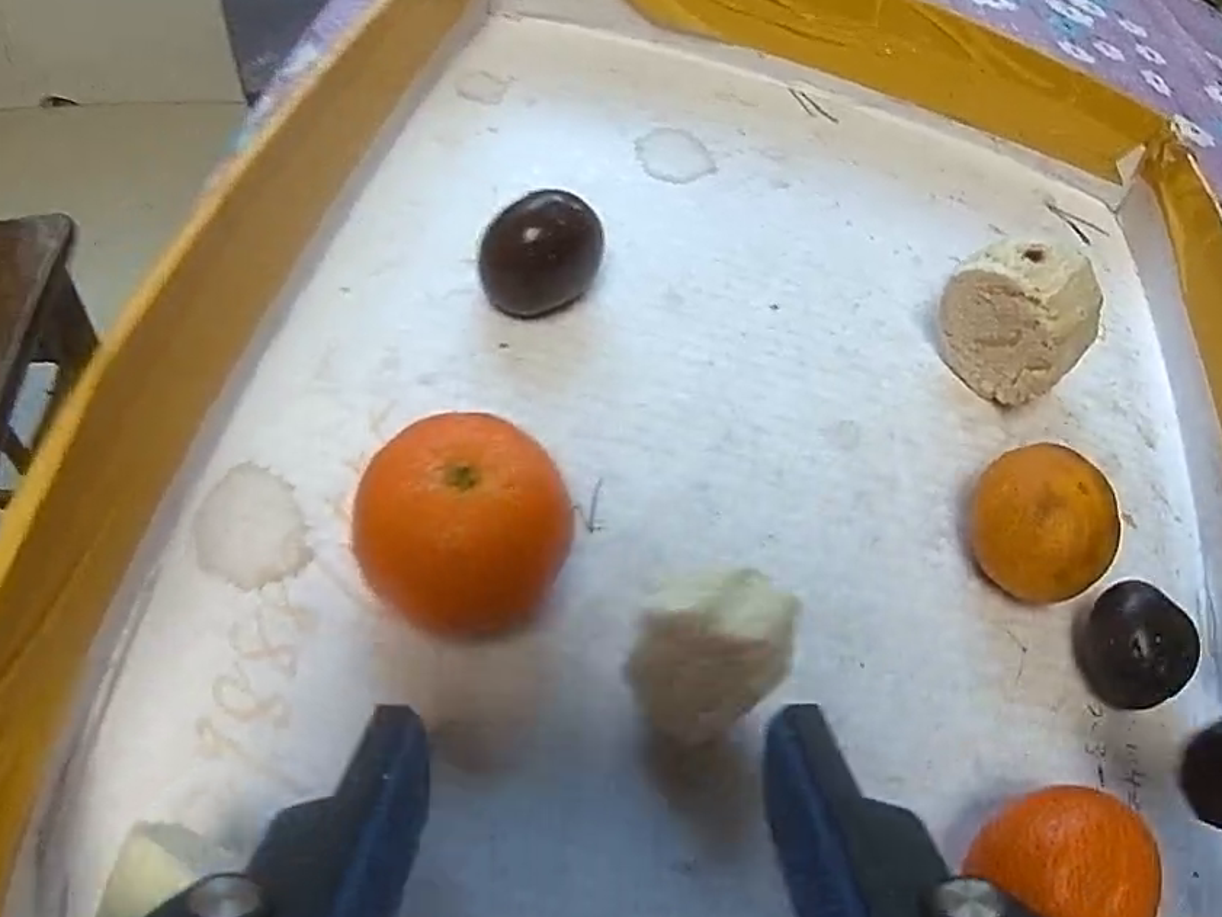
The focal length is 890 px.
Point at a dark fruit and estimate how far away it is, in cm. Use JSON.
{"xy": [545, 244], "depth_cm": 17.1}
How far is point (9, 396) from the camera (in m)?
0.492
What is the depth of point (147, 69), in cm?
131.6
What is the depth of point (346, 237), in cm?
18.8
